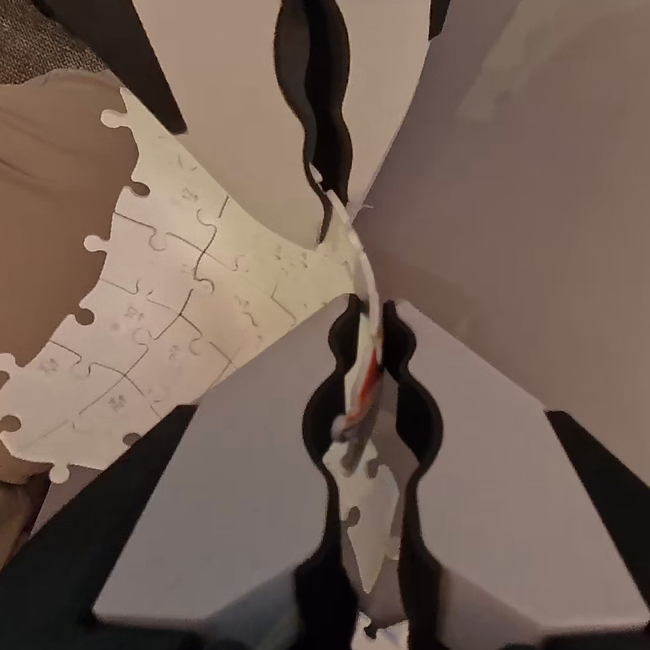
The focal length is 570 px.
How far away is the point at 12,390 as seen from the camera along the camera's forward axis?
0.18 meters

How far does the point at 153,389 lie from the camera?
7.62 inches

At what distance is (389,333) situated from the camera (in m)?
0.13

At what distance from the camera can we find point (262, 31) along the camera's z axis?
11.2 centimetres

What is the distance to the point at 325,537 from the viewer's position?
0.07 m

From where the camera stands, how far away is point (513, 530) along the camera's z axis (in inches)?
2.80

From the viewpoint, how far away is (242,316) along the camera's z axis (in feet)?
0.65
